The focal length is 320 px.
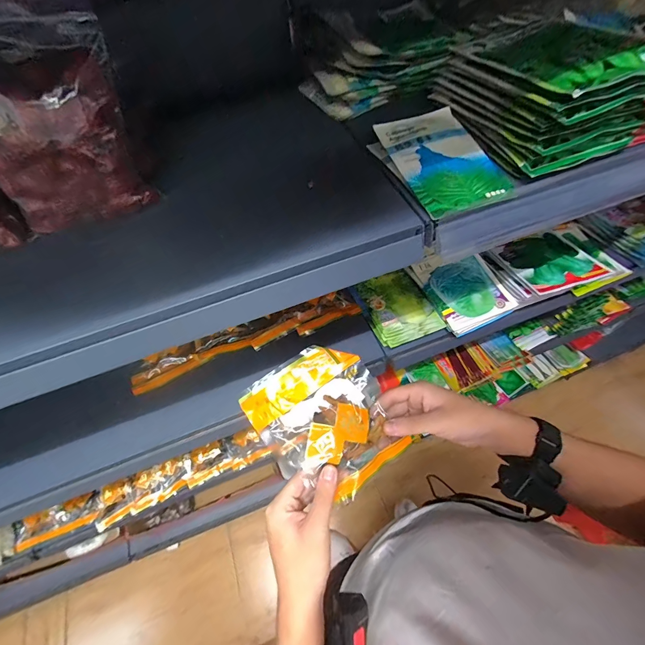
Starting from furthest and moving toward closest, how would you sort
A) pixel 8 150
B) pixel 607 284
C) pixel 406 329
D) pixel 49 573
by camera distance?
pixel 49 573 > pixel 607 284 > pixel 406 329 > pixel 8 150

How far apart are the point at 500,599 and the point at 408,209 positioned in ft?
1.115

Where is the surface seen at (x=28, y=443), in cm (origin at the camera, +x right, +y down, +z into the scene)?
(-57.6, 23.8, 63.6)

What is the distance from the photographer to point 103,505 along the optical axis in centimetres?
79.4

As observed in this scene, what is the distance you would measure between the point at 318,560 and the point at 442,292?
481 mm

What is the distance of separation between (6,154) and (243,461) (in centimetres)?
76.1

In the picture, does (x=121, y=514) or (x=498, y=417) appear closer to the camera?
(x=498, y=417)

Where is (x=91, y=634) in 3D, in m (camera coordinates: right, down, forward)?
(-0.761, 1.027, 1.070)

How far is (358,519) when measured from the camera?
1.258 meters

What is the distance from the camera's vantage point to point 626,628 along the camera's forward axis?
184 mm

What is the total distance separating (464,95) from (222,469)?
34.89 inches

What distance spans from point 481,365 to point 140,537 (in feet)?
4.043

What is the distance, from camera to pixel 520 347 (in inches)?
38.65

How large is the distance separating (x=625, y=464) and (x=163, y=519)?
4.005ft

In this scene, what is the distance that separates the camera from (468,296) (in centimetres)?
60.3

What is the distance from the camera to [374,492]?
50.78 inches

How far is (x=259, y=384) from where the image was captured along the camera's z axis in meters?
0.341

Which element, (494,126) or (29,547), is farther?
(29,547)

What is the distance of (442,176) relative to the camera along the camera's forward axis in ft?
1.092

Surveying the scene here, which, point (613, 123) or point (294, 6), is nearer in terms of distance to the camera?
point (613, 123)

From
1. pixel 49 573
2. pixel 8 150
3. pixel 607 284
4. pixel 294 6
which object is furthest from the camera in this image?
pixel 49 573

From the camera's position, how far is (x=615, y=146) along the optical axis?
0.344 m

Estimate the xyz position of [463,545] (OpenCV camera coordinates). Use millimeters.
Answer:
(138, 218, 318)
